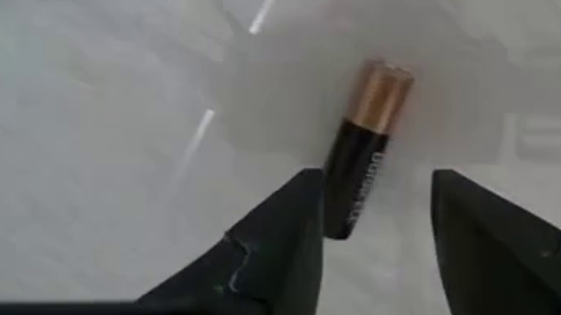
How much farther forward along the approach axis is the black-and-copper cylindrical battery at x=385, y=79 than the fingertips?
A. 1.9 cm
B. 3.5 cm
B. 3.5 cm
